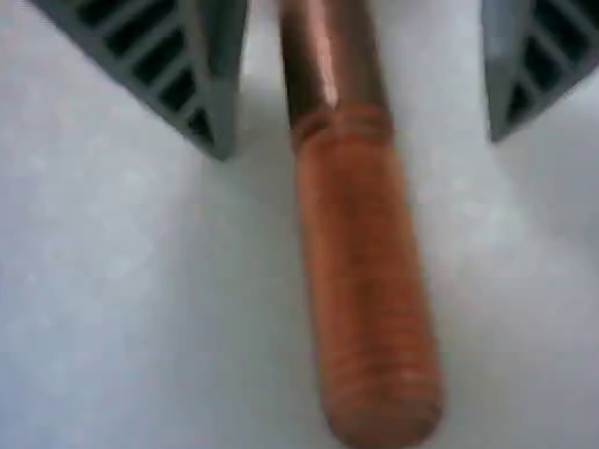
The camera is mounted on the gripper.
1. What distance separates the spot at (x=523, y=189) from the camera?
The depth of the spot at (x=523, y=189) is 10.3 cm.
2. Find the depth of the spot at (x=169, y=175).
The range from the camera to the spot at (x=169, y=175) is 10.8 cm.
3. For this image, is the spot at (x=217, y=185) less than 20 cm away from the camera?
Yes.
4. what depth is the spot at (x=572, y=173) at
The spot at (x=572, y=173) is at a depth of 10.3 cm.
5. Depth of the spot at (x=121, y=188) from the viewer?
The depth of the spot at (x=121, y=188) is 10.8 cm.
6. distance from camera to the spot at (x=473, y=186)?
Along the camera's viewing axis, the spot at (x=473, y=186) is 10.3 cm out.
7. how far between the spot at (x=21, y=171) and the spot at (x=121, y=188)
Measured point to point, the spot at (x=21, y=171) and the spot at (x=121, y=188) are 2.1 cm apart.
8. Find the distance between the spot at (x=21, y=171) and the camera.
In camera coordinates, the spot at (x=21, y=171) has a depth of 10.8 cm.
